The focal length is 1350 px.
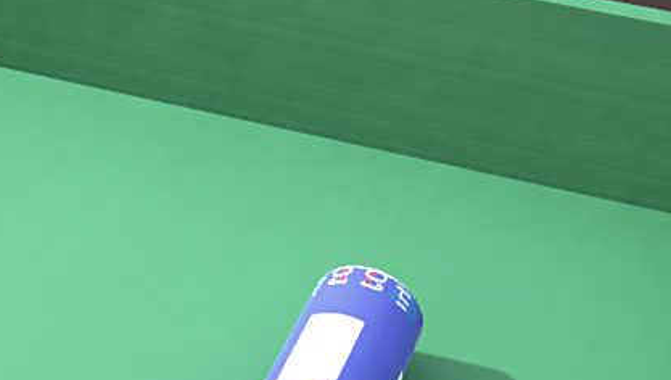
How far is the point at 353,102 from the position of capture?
750 mm

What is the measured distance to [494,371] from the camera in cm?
63.3

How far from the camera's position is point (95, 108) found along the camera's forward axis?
79.6 cm

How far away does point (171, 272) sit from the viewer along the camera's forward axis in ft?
2.256

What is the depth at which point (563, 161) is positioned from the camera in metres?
0.724

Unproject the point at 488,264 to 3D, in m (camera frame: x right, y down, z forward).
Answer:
(0.078, 0.038, 0.690)

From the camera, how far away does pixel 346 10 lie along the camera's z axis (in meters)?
0.713

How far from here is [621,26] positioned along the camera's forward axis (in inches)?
25.99

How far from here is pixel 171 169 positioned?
2.466 feet

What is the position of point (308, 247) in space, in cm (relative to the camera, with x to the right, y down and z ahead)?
(-1.4, 2.9, 70.2)

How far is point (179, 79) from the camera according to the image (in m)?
0.785

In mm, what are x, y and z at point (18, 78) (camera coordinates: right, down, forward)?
(-189, -67, 820)
